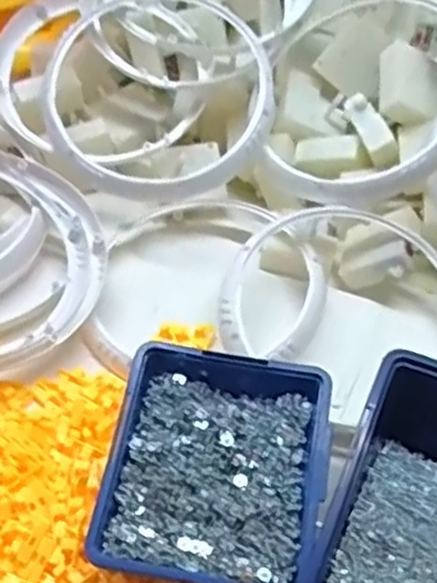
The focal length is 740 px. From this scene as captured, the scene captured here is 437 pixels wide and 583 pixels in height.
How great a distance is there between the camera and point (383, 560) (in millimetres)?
393

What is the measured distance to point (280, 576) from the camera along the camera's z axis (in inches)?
15.18

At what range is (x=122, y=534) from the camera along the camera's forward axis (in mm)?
399

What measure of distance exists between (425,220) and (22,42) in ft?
1.238

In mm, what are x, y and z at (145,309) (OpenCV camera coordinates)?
(-56, 14, 572)

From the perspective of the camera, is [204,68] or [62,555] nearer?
[62,555]

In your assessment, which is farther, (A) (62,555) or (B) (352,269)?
(B) (352,269)

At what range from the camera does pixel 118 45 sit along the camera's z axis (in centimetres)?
66.9

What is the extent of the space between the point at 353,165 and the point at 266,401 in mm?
240

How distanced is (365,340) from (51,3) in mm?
403

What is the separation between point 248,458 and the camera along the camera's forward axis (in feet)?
1.424

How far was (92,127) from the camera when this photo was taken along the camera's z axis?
2.034 feet

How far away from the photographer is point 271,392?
46.6 centimetres

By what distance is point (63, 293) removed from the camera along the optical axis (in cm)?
54.9

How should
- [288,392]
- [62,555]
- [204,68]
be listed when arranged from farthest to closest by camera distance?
[204,68] > [288,392] > [62,555]

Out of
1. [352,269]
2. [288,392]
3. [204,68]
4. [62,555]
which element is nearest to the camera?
[62,555]

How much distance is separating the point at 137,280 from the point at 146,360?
148 mm

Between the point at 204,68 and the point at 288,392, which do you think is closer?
the point at 288,392

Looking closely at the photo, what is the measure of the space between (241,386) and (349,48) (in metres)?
0.322

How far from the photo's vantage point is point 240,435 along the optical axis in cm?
44.5

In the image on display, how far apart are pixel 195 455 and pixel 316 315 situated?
15.2 centimetres

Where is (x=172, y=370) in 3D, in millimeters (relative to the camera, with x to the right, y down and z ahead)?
(-29, 49, 462)

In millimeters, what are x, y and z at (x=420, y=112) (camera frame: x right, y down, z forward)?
(157, -138, 586)
